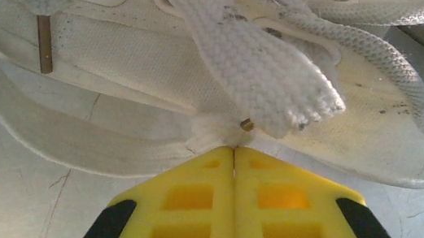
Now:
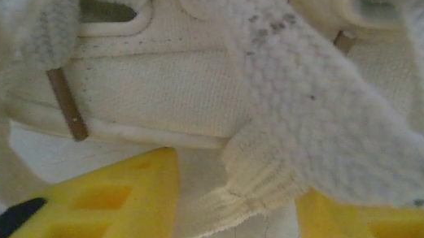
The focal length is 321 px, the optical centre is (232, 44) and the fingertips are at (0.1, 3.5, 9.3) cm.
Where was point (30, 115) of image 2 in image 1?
[7, 44]
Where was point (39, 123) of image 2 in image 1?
[12, 52]
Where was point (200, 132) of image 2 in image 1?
[139, 89]
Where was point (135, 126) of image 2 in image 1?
[91, 73]
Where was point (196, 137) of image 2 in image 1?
[135, 92]
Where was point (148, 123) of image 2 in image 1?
[103, 73]
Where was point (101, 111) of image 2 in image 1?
[68, 56]
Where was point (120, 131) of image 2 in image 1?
[78, 74]
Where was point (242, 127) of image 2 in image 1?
[172, 92]
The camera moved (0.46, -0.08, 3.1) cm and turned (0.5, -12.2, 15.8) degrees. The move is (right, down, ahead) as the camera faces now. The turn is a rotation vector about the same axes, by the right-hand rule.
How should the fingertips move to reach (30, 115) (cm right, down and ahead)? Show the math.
Match in image 1: (7, 44)
Lens distortion: small
Without the rotation = (7, 44) rotated by (-0.5, 12.2, -15.8) degrees = (104, 92)
Disparity in x = 104 - 30 = 74 px
Pixels from centre = 104 - 232 = -128 px
Depth = (focal length · move right - pixels from centre · move ahead) / disparity = (321 · 0.46 - (-128) · 3.1) / 74 = (147.66 - (-396.8)) / 74 = 544.46 / 74 = 7.4 cm
Right of the camera = (x - centre x) · depth / focal length = (30 - 232) · 7.4 / 321 = -4.7 cm
Down from the camera = (y - centre y) · depth / focal length = (115 - 44) · 7.4 / 321 = 1.6 cm
Offset = (right, down, depth) - fingertips = (-4.7, 1.6, 7.4) - (0.1, 3.5, 9.3) = (-4.8, -1.9, -1.9) cm
Would the fingertips close on that exact spot? no
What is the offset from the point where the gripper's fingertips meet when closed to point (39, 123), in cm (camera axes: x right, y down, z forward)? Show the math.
Match in image 1: (12, 52)
Lens distortion: small
Without the rotation = (12, 52) rotated by (-0.5, 12.2, -15.8) degrees = (109, 98)
Disparity in x = 109 - 39 = 70 px
Pixels from centre = 109 - 232 = -123 px
Depth = (focal length · move right - pixels from centre · move ahead) / disparity = (321 · 0.46 - (-123) · 3.1) / 70 = (147.66 - (-381.3)) / 70 = 528.96 / 70 = 7.6 cm
Right of the camera = (x - centre x) · depth / focal length = (39 - 232) · 7.6 / 321 = -4.6 cm
Down from the camera = (y - centre y) · depth / focal length = (123 - 44) · 7.6 / 321 = 1.9 cm
Offset = (right, down, depth) - fingertips = (-4.6, 1.9, 7.6) - (0.1, 3.5, 9.3) = (-4.7, -1.6, -1.7) cm
Would the fingertips close on that exact spot? no
